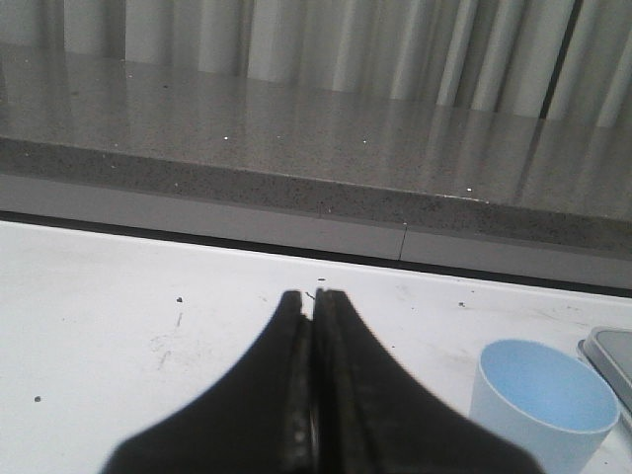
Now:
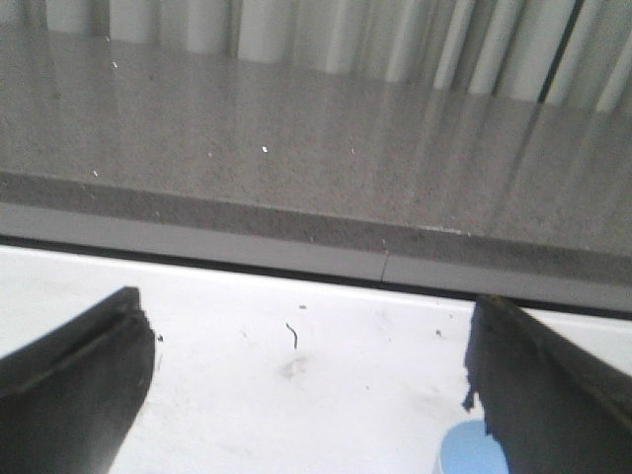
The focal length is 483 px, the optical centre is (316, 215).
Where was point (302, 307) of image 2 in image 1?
[321, 279]
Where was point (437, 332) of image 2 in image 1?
[461, 303]
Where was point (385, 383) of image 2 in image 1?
[411, 343]
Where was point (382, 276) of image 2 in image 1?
[400, 255]
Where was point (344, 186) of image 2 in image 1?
[359, 164]
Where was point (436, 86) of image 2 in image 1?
[440, 103]
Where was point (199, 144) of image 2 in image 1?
[215, 131]
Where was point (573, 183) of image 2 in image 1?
[584, 172]
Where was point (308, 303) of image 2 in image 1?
[327, 276]
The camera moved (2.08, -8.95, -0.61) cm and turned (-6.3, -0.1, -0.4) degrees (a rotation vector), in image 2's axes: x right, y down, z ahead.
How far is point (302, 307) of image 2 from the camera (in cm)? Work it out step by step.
In image 1: (321, 279)
Lens distortion: small
With the camera's turn undone = (321, 279) rotated by (6.3, 0.1, 0.4) degrees = (322, 226)
Disparity in y = 226 - 307 = -81 px
Pixels from centre = 226 - 215 = 11 px
Depth = (focal length * move down - pixels from centre * move ahead) / disparity = (483 * (-8.95) - 11 * (-0.61)) / (-81) = (-4322.85 - (-6.71)) / (-81) = -4316.14 / (-81) = 53.3 cm
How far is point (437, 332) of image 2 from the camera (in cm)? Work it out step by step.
In image 1: (461, 303)
Lens distortion: small
With the camera's turn undone = (461, 303) rotated by (6.3, 0.1, 0.4) degrees = (459, 250)
Disparity in y = 250 - 332 = -82 px
Pixels from centre = 250 - 215 = 35 px
Depth = (focal length * move down - pixels from centre * move ahead) / disparity = (483 * (-8.95) - 35 * (-0.61)) / (-82) = (-4322.85 - (-21.35)) / (-82) = -4301.5 / (-82) = 52.5 cm
